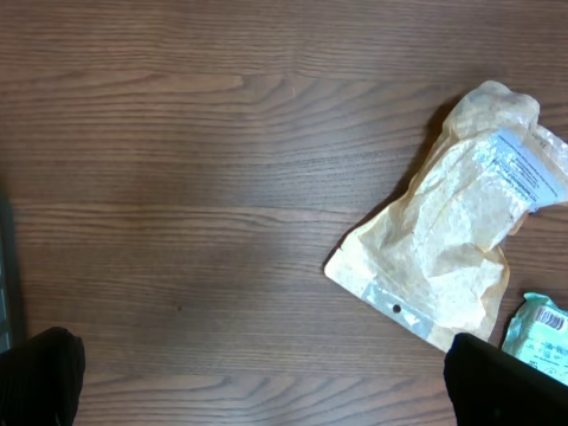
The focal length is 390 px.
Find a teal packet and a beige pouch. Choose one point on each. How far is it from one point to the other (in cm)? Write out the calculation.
Teal packet: pixel (555, 341), depth ≈ 34.8 cm
Beige pouch: pixel (418, 262), depth ≈ 33.1 cm
Difference across the image ≈ 15.3 cm
Depth difference = 34.8 − 33.1 = 1.7 cm
Distance = √(difference across the image² + depth difference²) = √(15.3² + 1.7²) = 15.4 cm
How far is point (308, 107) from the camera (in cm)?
36.2
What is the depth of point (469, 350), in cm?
8.6
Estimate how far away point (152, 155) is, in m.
0.361
